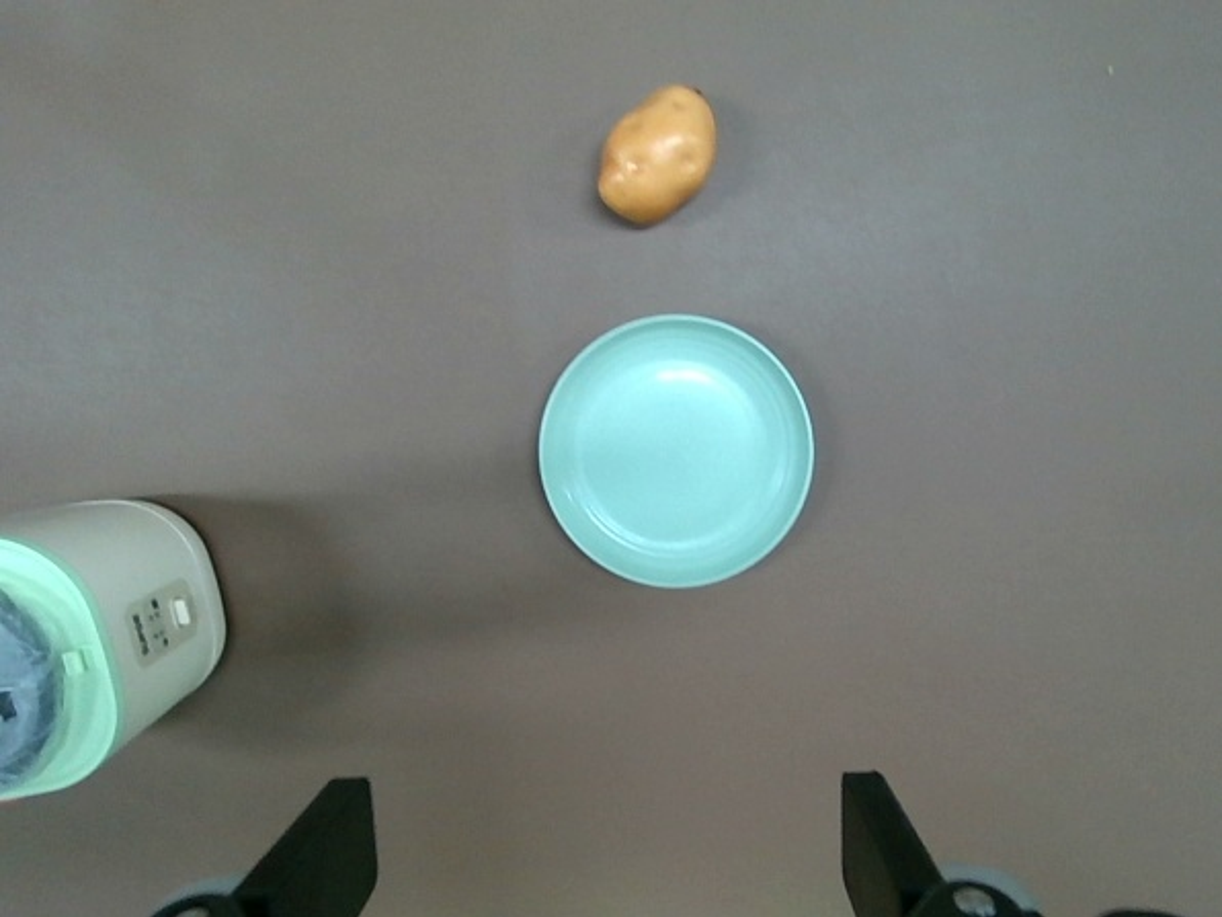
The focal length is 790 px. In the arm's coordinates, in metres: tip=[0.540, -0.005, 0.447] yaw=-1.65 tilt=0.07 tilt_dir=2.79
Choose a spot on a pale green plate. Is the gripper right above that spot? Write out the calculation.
Pale green plate: at (677, 450)
Where the gripper would land: (666, 448)
Error right in the image ~ 0.008 m
Error up in the image ~ -0.001 m
Image right, in the arm's axes = (cos(yaw), sin(yaw)) = (cos(-1.65), sin(-1.65)) = (-0.079, -0.997)
Image up, in the arm's axes = (-sin(yaw), cos(yaw)) = (0.997, -0.079)
Move = error right * image right + error up * image up = 0.008 * (-0.079, -0.997) + (-0.001) * (0.997, -0.079) = (-0.002, -0.008) m
New position = tip + move = (0.540, -0.005) + (-0.002, -0.008) = (0.538, -0.013) m
Length of the move = sqrt((-0.002)**2 + (-0.008)**2) = 0.008 m
Lined up (within 0.02 m)? 0.008 < 0.02, so yes
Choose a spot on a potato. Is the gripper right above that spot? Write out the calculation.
Potato: at (659, 154)
Where the gripper would land: (666, 448)
Error right in the image ~ 0.000 m
Error up in the image ~ 0.197 m
Image right, in the arm's axes = (cos(yaw), sin(yaw)) = (cos(-1.65), sin(-1.65)) = (-0.079, -0.997)
Image up, in the arm's axes = (-sin(yaw), cos(yaw)) = (0.997, -0.079)
Move = error right * image right + error up * image up = 0.000 * (-0.079, -0.997) + 0.197 * (0.997, -0.079) = (0.196, -0.016) m
New position = tip + move = (0.540, -0.005) + (0.196, -0.016) = (0.736, -0.021) m
Length of the move = sqrt(0.196**2 + (-0.016)**2) = 0.197 m
Lined up (within 0.02 m)? 0.197 >= 0.02, so no
